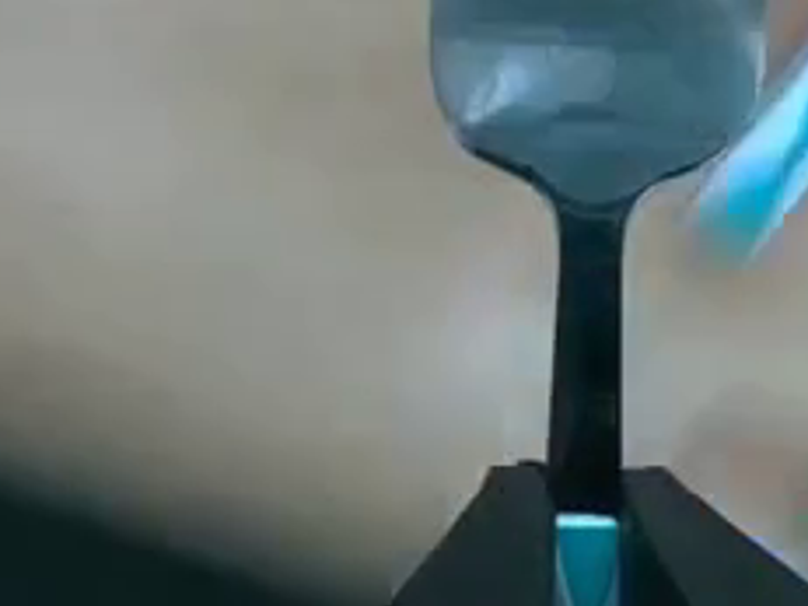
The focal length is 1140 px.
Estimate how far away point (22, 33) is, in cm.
21.1
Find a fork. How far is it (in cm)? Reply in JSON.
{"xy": [599, 47], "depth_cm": 10.3}
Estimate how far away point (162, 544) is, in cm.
23.3
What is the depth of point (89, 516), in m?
0.233
